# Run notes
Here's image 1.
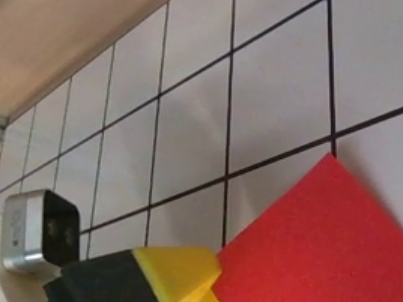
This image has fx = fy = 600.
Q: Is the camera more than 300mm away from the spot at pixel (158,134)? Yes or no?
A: yes
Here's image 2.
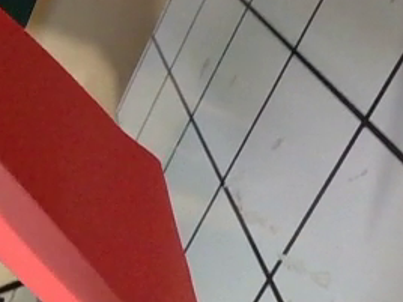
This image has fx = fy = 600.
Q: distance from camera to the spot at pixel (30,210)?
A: approximately 116mm
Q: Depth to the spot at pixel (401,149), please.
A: approximately 251mm
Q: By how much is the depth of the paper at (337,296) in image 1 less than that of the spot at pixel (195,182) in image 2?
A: 156mm
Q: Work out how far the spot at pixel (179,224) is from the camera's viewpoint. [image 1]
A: approximately 447mm
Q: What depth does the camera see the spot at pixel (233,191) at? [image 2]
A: approximately 383mm
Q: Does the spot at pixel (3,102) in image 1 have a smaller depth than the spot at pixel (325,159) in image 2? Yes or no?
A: no
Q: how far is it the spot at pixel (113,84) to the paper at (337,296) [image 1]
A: approximately 387mm
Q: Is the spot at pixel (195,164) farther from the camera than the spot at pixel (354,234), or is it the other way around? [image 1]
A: the spot at pixel (195,164)
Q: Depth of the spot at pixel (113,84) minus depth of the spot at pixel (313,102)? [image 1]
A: approximately 254mm
